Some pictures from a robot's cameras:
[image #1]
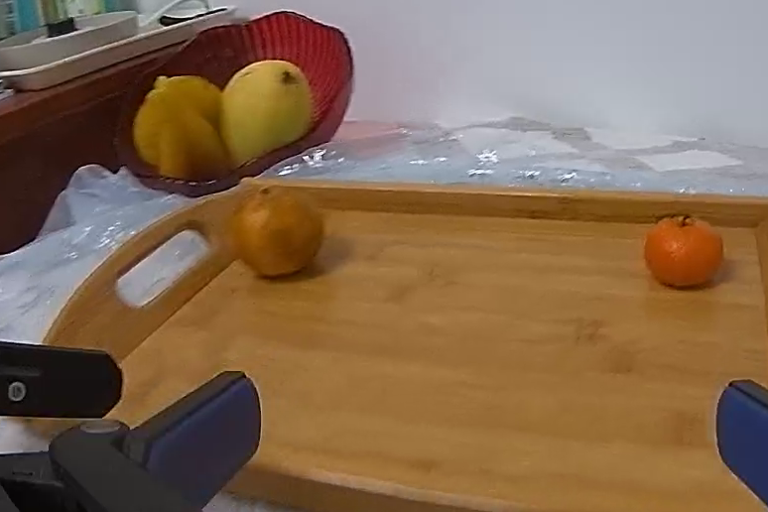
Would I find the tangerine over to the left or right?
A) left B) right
B
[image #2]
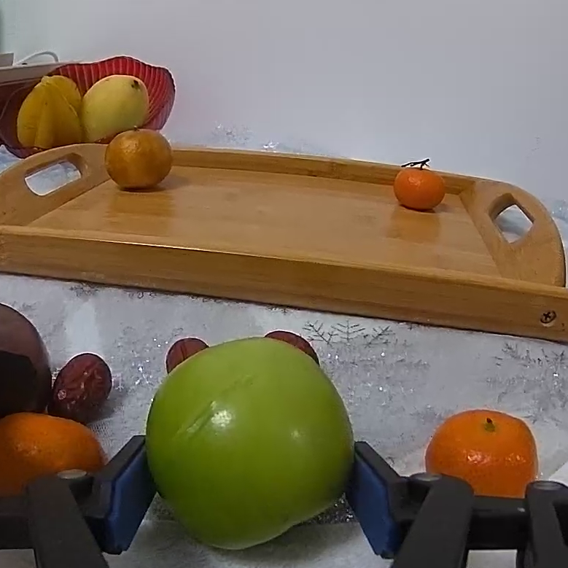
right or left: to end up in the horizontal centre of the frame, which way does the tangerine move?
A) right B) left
B
